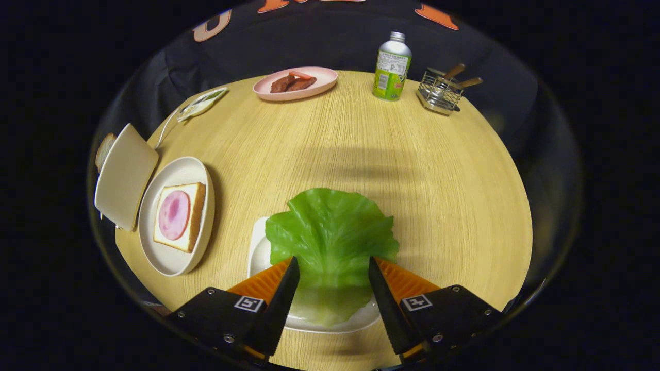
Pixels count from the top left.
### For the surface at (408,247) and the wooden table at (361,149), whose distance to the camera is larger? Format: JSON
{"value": "wooden table at (361,149)"}

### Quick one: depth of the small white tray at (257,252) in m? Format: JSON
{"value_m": 0.157}

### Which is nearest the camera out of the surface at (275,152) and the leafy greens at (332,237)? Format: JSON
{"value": "leafy greens at (332,237)"}

